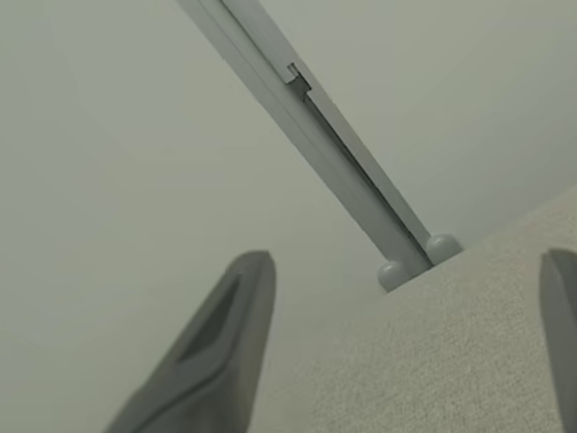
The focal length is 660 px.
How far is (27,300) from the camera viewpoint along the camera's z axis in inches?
36.24

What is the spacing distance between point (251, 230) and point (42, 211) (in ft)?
0.835

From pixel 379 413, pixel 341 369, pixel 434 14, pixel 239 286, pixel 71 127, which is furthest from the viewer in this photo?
pixel 71 127

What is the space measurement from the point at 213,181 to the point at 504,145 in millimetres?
345

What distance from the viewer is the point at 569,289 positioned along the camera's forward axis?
0.307 ft

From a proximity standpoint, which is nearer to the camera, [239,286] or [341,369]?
[239,286]

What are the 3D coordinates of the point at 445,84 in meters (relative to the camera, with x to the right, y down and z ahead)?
(0.171, -0.146, 0.706)

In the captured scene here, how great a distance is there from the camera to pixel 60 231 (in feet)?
2.844

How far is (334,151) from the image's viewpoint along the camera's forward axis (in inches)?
30.47

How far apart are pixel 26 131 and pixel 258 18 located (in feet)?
1.007

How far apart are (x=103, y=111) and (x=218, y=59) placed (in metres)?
0.149

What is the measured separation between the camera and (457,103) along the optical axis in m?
0.714

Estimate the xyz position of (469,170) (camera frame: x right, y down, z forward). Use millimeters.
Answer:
(209, -54, 746)

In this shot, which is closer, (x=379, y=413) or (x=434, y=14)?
(x=379, y=413)

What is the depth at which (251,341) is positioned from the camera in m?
0.093

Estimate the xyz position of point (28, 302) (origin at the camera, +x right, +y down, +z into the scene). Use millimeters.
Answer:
(-333, 111, 922)

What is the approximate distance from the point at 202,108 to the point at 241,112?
43 millimetres

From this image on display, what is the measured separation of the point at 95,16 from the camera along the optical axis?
2.434ft

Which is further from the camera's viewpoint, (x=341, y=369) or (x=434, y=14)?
(x=434, y=14)

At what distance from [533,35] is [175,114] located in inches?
16.01

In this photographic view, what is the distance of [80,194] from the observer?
84.1 cm

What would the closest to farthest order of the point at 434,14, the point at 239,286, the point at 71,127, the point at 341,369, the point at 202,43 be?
the point at 239,286 < the point at 341,369 < the point at 434,14 < the point at 202,43 < the point at 71,127

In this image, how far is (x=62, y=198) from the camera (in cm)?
84.6
